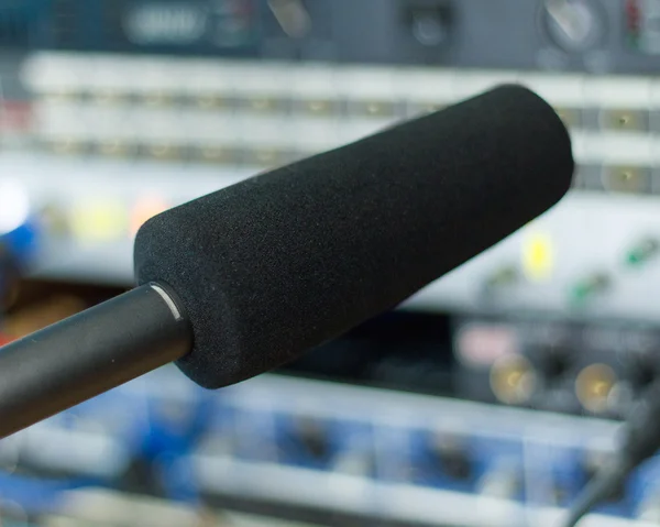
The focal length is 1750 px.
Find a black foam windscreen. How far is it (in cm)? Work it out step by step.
Location: (350, 231)
Edges: (185, 307), (564, 132)
Apparent span = √((564 - 185)² + (307 - 132)²) = 417 px
Real span ≈ 12.0 cm
Distance from the camera = focal length × real span / apparent span = 1750 × 12.0 / 417 = 50.4 cm
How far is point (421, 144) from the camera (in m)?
0.529
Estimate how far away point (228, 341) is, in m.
0.476
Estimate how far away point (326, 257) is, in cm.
49.4
